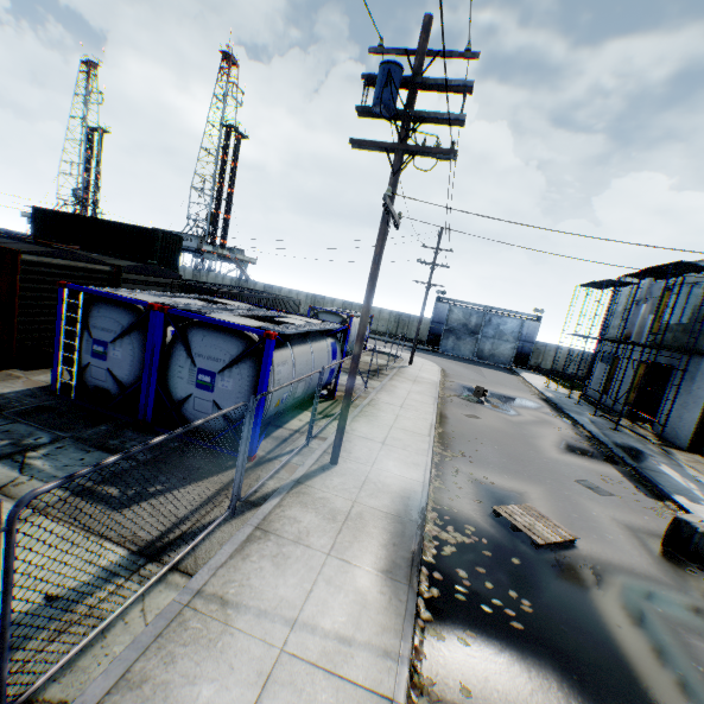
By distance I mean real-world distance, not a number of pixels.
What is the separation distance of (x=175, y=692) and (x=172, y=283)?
15.4m

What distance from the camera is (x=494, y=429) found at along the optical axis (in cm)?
1660

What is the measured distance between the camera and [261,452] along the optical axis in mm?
9178

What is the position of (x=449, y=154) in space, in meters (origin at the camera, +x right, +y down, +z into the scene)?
(2.00, -4.07, 8.05)

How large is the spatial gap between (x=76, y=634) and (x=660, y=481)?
17003 mm

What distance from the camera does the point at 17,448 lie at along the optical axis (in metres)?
7.15

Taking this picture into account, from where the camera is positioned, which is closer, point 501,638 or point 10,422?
point 501,638

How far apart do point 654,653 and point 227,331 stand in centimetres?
949

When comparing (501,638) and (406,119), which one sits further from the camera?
(406,119)

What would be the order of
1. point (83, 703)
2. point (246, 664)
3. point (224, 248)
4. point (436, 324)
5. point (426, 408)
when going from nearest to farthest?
point (83, 703) → point (246, 664) → point (426, 408) → point (436, 324) → point (224, 248)

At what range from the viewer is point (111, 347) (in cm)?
925

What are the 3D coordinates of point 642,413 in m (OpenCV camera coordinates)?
(18.13, 3.91, 24.18)

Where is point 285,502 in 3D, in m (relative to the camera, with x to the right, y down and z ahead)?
(-1.31, 2.95, 7.30)

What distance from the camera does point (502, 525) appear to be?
8.65 metres

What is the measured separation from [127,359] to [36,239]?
6.51 metres

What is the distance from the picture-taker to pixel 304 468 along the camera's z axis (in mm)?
8866

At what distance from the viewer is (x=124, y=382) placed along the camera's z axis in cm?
938

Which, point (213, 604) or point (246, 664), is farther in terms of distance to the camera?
point (213, 604)

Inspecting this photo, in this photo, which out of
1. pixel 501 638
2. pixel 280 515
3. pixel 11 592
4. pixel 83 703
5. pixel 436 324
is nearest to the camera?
pixel 11 592

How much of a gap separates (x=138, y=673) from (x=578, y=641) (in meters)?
6.05

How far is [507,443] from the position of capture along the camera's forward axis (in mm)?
14944

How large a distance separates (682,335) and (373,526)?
23725mm

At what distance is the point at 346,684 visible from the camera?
13.5ft
